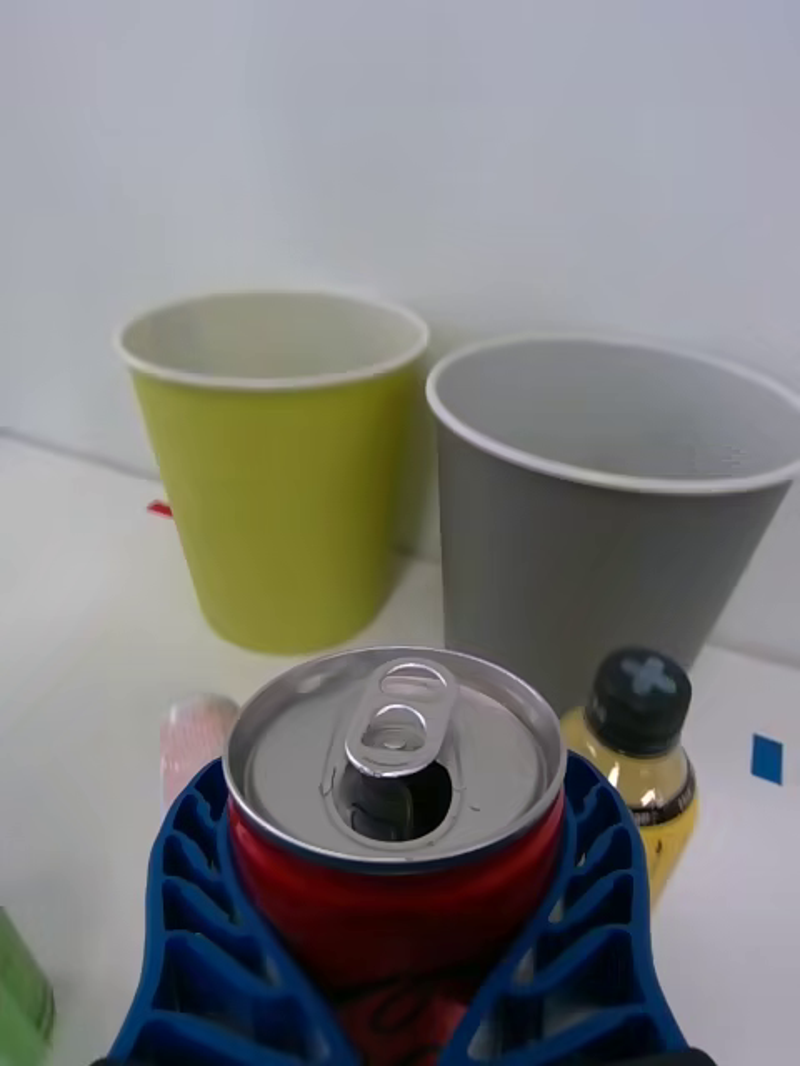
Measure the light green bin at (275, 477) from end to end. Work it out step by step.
Physical span ≈ 28.2 cm
Opposite edges: (272, 292), (272, 653)
Span in pixels = 653 − 292 = 361 px
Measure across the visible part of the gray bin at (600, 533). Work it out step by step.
Physical span ≈ 17.2 cm
Opposite edges: (440, 525), (769, 525)
Span in pixels = 769 − 440 = 329 px
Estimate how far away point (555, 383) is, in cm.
44.2
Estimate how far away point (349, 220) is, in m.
0.472
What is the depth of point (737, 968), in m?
0.332
